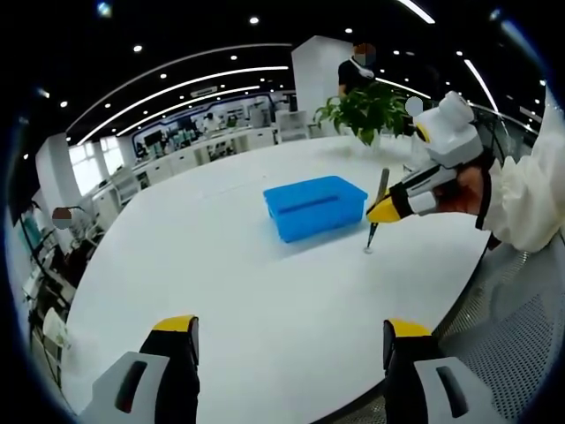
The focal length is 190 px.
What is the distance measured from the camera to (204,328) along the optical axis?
18.9cm

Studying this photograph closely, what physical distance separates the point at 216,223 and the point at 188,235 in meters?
0.070

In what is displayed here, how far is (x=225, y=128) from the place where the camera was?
4367 mm

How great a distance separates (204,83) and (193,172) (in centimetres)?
510.7

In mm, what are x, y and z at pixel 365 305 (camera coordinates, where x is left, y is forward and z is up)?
(-87, 196, -90)

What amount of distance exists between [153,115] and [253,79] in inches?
123.60

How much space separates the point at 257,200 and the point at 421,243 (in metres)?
0.370

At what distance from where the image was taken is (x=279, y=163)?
0.702m

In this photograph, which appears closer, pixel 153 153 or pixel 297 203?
pixel 297 203

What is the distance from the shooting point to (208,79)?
3.506 m

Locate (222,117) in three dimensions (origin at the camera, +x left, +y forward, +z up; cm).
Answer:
(198.8, 430.9, 311.8)

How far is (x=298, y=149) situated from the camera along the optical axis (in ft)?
2.918

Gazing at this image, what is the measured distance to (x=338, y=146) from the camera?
897 millimetres

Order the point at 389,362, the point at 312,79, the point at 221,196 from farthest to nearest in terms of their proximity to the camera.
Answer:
1. the point at 312,79
2. the point at 221,196
3. the point at 389,362

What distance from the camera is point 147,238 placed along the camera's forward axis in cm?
37.3

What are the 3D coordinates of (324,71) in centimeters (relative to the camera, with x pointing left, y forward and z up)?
(-50.9, 218.3, 251.9)

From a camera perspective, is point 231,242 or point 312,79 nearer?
point 231,242

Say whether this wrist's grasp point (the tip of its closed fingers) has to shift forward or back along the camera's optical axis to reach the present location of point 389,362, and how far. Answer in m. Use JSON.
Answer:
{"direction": "back", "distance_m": 0.052}

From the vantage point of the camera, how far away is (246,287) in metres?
0.239

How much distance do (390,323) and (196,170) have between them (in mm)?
1016

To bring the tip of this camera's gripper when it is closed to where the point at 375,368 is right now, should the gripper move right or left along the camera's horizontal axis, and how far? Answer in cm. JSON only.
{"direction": "right", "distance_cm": 7.8}

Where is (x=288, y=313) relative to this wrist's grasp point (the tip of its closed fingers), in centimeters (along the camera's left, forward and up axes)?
(0.9, 8.7, -4.0)

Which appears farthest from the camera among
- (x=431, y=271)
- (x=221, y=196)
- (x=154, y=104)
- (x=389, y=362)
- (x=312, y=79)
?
(x=154, y=104)

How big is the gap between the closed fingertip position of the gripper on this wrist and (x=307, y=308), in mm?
97

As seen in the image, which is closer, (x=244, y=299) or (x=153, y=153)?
(x=244, y=299)

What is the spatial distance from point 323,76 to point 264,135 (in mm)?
1446

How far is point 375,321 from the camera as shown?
0.176 m
